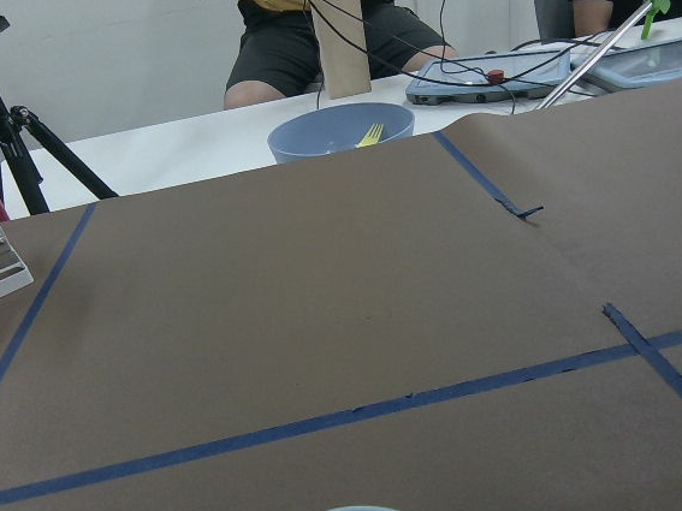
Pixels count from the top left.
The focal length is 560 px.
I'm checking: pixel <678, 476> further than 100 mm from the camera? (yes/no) yes
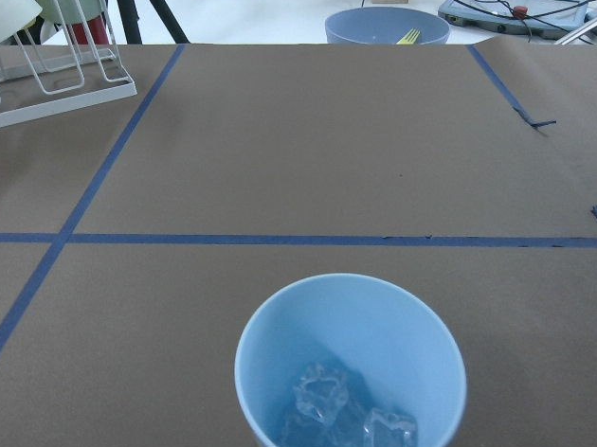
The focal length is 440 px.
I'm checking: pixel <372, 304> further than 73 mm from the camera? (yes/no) yes
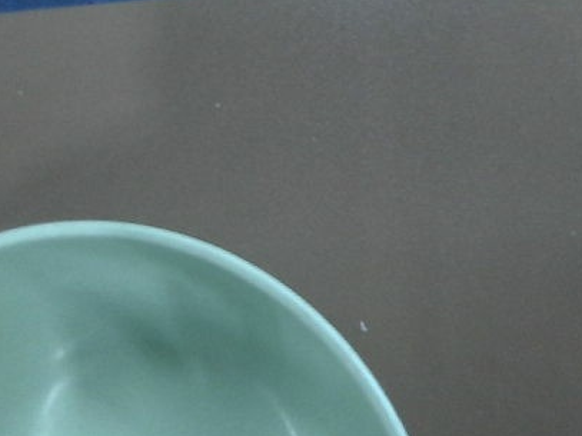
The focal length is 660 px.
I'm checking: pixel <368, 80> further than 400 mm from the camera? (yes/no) no
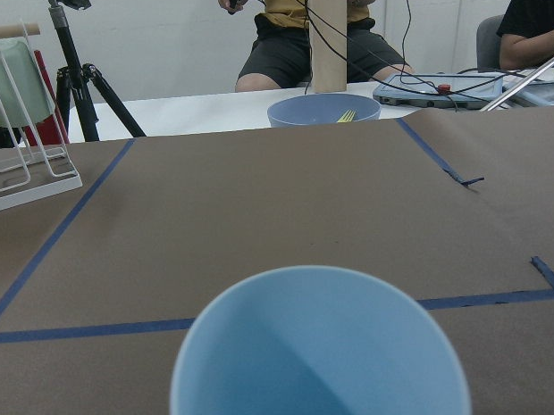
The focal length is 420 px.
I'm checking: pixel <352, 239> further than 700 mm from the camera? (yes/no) no
